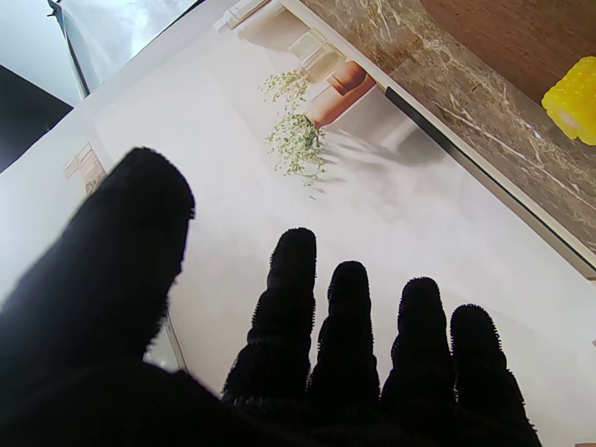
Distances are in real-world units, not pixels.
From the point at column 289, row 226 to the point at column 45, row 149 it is 950 mm.
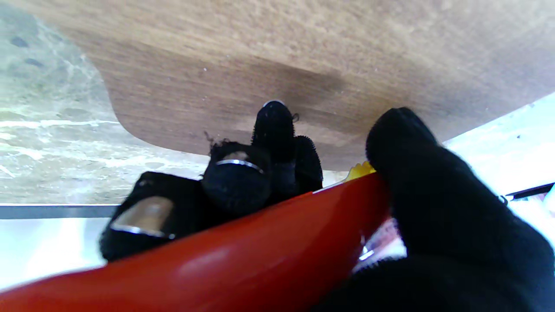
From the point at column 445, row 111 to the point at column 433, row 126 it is 24 mm.
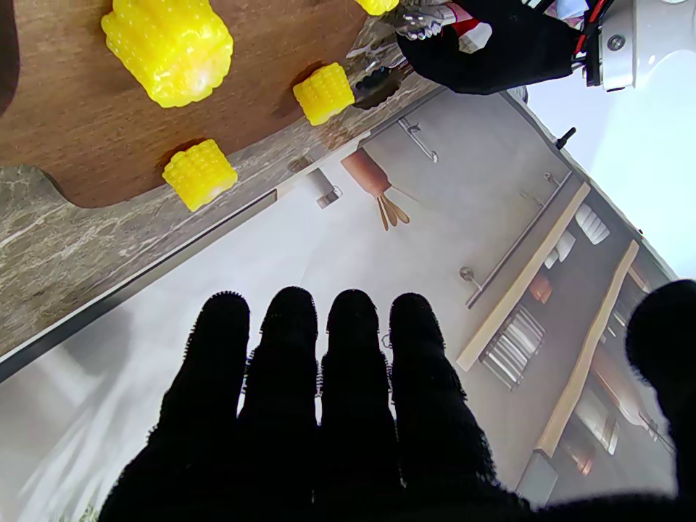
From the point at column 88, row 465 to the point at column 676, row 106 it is 1457 mm.
